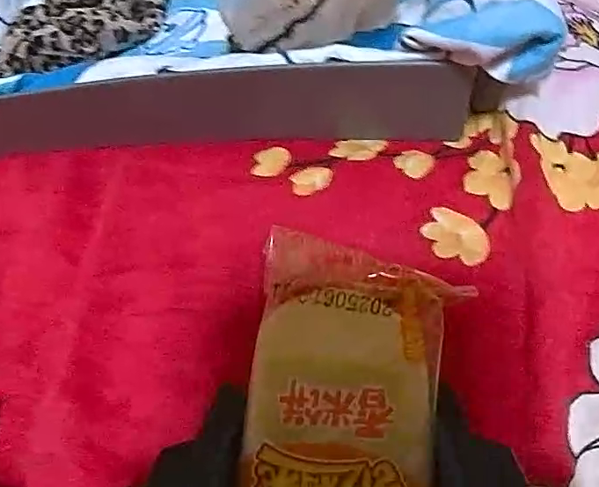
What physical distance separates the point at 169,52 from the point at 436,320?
20.5 cm

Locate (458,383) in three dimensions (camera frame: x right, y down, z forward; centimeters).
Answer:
(4.4, 3.9, 14.3)

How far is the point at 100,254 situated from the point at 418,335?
0.130 metres

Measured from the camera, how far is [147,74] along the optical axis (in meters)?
0.195

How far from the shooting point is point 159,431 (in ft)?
0.493

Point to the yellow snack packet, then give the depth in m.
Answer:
[342, 454], 0.099 m

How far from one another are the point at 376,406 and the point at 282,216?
0.097 metres

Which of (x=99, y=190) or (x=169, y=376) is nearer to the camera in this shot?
(x=169, y=376)

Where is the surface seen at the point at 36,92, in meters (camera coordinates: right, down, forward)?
(-0.113, -0.065, 0.206)

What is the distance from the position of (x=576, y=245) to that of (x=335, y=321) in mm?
90

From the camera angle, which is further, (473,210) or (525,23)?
(473,210)

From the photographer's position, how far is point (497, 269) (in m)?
0.161

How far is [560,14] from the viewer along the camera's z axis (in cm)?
15.2

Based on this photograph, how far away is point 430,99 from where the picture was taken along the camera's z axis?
0.187 m

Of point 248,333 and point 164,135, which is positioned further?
point 164,135

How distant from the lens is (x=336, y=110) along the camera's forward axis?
197mm

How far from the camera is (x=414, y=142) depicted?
0.203 metres

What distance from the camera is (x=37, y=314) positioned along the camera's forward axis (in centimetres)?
18.3
